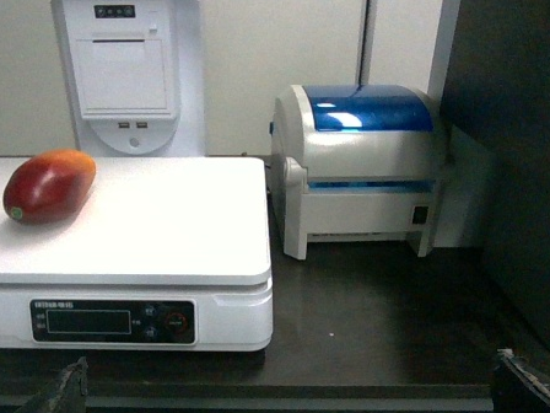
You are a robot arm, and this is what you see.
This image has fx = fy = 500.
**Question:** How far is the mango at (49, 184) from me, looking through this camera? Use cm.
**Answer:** 42.3

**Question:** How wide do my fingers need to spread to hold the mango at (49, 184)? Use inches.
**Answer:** 2.9

